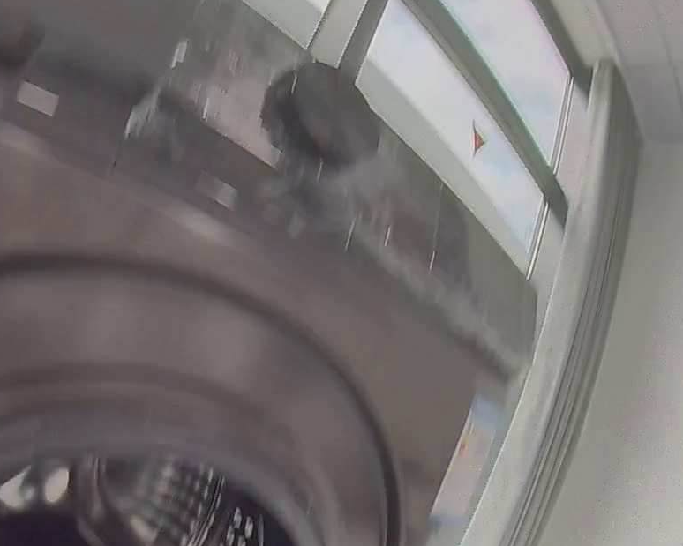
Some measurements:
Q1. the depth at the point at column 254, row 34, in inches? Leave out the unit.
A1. 8.5

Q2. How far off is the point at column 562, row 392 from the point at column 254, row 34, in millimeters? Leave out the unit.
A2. 2048

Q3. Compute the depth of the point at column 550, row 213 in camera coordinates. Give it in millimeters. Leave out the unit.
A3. 2277

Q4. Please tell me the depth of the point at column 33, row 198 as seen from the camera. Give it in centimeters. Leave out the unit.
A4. 15.0

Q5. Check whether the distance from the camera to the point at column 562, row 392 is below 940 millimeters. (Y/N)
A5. N

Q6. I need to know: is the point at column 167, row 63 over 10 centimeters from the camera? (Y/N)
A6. Y

